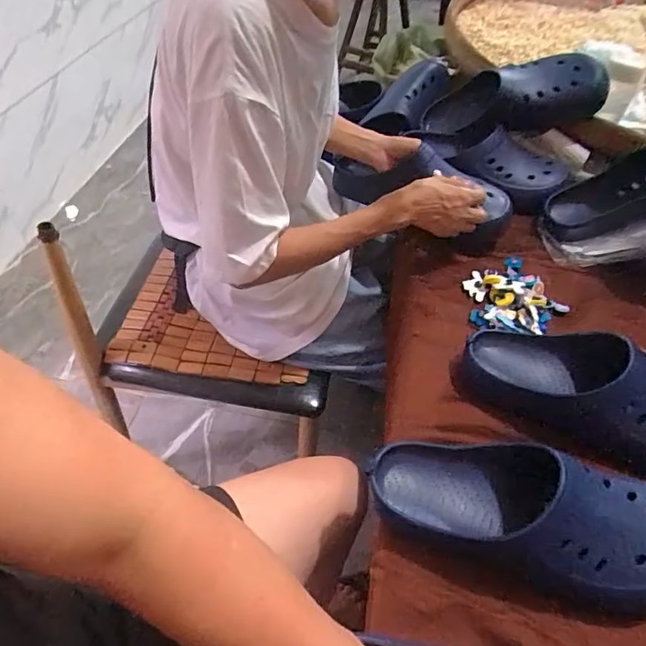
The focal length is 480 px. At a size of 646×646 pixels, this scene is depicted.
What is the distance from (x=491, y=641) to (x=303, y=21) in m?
0.636

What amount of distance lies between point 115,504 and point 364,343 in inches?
22.30

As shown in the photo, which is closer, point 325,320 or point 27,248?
point 325,320

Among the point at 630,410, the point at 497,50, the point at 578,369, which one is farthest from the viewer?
the point at 497,50

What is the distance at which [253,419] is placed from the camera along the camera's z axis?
1.233 meters

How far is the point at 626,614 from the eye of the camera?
0.416 meters

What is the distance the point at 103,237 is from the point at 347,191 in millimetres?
1322

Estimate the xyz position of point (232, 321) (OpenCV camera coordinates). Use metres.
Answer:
(-0.147, -0.002, 0.779)

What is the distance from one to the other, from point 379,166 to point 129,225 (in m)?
1.367

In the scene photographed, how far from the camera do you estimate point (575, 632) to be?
0.415m

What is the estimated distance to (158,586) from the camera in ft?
0.890

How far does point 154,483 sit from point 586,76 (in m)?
0.859

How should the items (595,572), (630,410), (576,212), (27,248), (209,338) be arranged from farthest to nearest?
1. (27,248)
2. (209,338)
3. (576,212)
4. (630,410)
5. (595,572)

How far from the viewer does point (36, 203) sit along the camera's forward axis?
179.5 cm

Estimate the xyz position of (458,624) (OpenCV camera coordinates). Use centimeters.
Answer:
(11.7, 26.0, 41.6)

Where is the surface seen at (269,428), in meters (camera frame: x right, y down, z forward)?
(-0.134, 0.267, 1.215)

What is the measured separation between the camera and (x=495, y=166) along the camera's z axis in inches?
31.05

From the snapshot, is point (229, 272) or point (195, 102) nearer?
point (195, 102)

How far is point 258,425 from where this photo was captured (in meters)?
1.224

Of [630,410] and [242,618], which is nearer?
[242,618]

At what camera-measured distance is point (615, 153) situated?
0.790 m

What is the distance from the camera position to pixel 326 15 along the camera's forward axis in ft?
1.921

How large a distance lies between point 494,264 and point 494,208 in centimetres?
8.2
